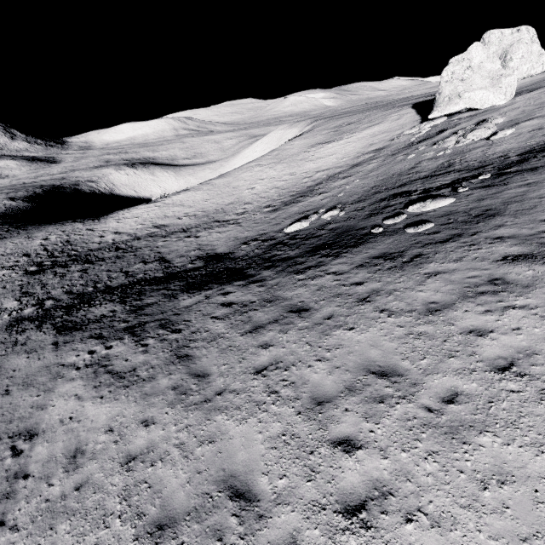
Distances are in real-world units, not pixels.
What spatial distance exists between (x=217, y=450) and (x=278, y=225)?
18.9 m

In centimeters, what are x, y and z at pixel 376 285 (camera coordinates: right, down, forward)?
(371, 47, 968)

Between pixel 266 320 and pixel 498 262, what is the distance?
7737 millimetres

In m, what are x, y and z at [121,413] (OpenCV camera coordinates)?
(-4.95, 4.61, 8.92)

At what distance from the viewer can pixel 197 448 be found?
273 inches

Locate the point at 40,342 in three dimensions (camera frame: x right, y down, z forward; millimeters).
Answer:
(-13385, 4052, 15719)

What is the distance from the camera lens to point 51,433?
930cm

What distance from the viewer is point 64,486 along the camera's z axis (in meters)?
7.33

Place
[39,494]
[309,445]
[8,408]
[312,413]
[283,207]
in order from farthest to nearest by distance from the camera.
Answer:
[283,207]
[8,408]
[39,494]
[312,413]
[309,445]

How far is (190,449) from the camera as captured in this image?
6.97m

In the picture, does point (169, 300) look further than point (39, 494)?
Yes

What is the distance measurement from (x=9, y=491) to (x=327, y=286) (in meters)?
11.7

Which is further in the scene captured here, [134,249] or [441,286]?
[134,249]

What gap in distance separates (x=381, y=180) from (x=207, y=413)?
21.7 metres

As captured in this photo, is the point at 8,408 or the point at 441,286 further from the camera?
the point at 8,408

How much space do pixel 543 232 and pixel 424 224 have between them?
3.94 meters

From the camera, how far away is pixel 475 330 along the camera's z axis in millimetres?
6707

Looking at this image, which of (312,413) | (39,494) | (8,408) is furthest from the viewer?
(8,408)

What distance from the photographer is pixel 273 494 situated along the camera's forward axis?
5477 mm

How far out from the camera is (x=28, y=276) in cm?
2806

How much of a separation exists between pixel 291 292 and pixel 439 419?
7041mm

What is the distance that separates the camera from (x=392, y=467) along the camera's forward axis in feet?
16.7

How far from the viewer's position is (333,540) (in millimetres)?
4594
